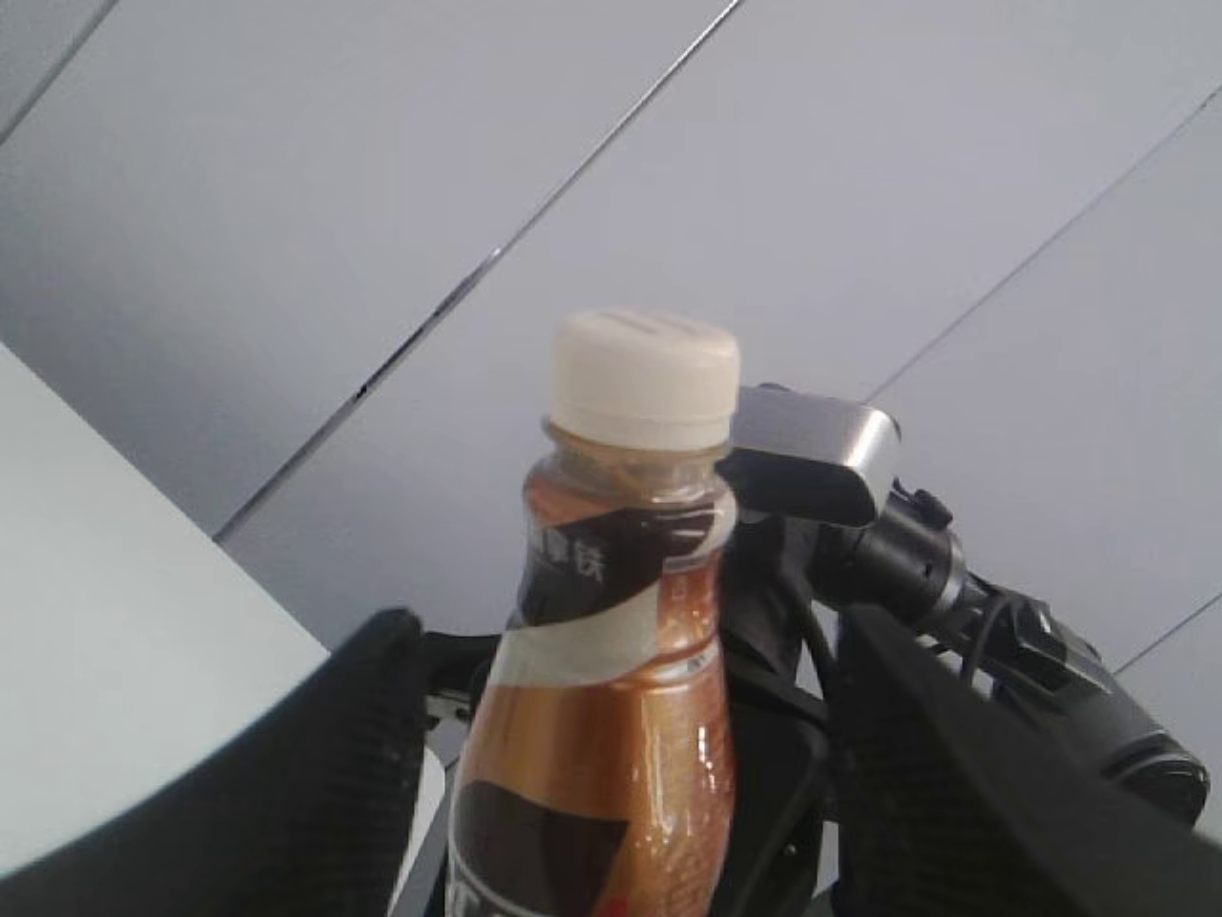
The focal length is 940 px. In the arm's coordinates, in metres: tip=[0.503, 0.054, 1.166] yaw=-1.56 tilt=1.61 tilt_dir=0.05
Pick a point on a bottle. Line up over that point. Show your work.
Bottle: at (619, 688)
Where the gripper would land: below the picture
Error right in the picture ≈ 0.011 m
Error up in the picture ≈ 0.023 m
Picture right, in the arm's axes = (cos(yaw), sin(yaw)) = (cos(-1.56), sin(-1.56)) = (0.011, -1.000)
Picture up, in the arm's axes = (-sin(yaw), cos(yaw)) = (1.000, 0.011)
Move = error right × picture right + error up × picture up = 0.011 × (0.011, -1.000) + 0.023 × (1.000, 0.011) = (0.023, -0.011) m
New position = tip + move = (0.503, 0.054) + (0.023, -0.011) = (0.526, 0.043) m
Length of the move = √(0.023² + (-0.011)²) = 0.025 m
Already lined up (within 0.02 m)? 0.025 ≥ 0.02, so no
